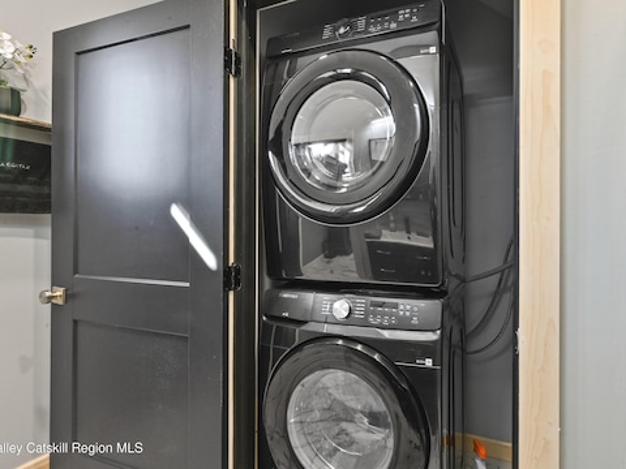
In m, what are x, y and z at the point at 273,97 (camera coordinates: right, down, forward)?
(-0.14, -0.50, 1.53)

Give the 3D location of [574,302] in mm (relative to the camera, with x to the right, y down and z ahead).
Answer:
(620, 163, 931)

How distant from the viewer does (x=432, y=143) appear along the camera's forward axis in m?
1.24

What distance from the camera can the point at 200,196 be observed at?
153cm

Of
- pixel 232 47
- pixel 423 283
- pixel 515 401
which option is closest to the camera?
pixel 515 401

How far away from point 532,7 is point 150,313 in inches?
61.9

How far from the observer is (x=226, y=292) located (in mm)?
1493

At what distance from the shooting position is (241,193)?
1556 mm

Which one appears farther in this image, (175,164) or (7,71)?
(7,71)

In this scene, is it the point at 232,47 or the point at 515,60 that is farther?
the point at 232,47

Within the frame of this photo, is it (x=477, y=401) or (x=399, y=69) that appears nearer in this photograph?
(x=399, y=69)

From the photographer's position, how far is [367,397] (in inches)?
51.1

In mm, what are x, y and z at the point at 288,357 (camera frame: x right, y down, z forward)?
(-76, 411, 1403)

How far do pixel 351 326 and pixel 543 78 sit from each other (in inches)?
34.4

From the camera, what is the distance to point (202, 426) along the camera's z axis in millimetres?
1501

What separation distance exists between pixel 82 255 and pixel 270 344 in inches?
37.2

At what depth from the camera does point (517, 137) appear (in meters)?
0.97

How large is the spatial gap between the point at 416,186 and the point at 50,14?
6.91 feet

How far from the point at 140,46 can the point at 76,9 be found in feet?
3.20

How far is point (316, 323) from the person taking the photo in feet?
4.54

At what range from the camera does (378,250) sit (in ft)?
4.35

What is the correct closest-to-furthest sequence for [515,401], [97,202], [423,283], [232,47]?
[515,401], [423,283], [232,47], [97,202]

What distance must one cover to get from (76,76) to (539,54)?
71.5 inches
